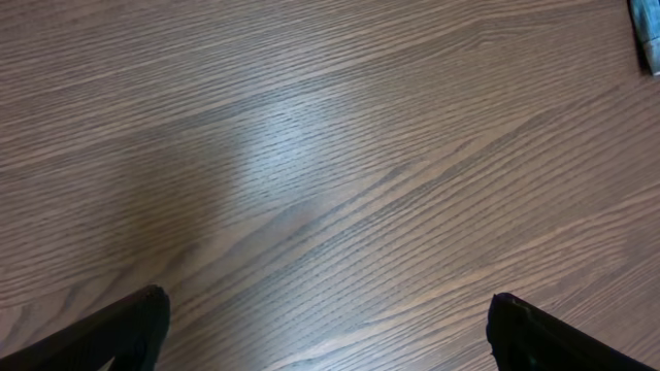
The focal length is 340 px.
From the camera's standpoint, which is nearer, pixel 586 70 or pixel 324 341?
pixel 324 341

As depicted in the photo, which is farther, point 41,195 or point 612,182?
point 612,182

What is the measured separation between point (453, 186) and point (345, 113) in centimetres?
12.2

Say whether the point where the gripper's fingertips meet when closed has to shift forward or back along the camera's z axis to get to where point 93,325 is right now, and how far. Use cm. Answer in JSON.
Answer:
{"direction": "back", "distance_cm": 2.7}

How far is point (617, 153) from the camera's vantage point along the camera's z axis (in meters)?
0.360

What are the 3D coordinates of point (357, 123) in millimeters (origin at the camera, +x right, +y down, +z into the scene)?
(22, -54, 285)

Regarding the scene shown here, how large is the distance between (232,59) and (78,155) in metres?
0.130

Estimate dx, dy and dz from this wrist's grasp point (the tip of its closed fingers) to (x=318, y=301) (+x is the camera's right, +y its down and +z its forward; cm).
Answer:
(-1.0, 6.4, 18.9)

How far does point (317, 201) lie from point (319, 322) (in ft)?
0.340

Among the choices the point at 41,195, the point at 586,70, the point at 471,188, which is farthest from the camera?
the point at 586,70

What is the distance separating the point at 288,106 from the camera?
0.270 meters

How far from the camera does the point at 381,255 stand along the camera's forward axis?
297mm

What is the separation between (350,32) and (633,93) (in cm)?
32.5

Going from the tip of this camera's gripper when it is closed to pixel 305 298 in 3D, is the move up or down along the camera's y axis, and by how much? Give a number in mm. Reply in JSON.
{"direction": "down", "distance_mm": 60}

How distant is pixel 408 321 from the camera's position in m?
0.307

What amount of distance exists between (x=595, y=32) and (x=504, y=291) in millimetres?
283

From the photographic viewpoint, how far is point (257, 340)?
273 millimetres

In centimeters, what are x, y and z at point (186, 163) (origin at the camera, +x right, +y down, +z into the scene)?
(-11.0, -1.8, 25.3)

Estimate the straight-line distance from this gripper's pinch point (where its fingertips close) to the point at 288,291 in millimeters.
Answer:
193

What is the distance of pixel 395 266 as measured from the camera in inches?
11.85

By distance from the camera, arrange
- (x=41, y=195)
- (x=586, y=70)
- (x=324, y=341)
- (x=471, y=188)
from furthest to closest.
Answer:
(x=586, y=70), (x=471, y=188), (x=324, y=341), (x=41, y=195)

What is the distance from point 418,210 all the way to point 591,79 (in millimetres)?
238

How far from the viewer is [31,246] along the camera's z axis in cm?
23.1

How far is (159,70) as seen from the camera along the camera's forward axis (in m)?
0.245

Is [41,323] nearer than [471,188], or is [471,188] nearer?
[41,323]

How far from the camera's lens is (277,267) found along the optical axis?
0.275m

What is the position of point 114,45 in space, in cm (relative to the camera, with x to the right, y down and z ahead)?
(-15.5, -10.1, 23.7)
